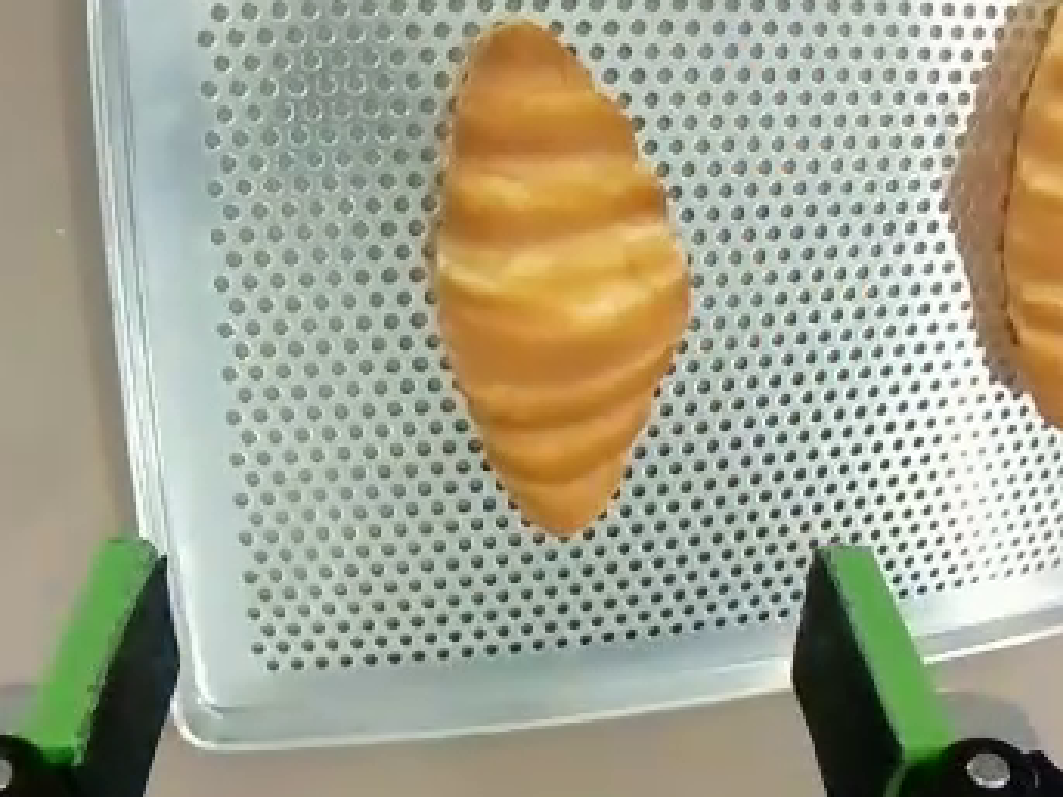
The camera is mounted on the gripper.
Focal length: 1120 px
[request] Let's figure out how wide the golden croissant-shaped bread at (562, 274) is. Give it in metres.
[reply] 0.064 metres wide.
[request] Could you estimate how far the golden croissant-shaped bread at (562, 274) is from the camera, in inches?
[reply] It's about 11.0 inches away.
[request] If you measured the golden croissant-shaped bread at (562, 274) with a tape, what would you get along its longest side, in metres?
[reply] Around 0.129 metres, longest side.
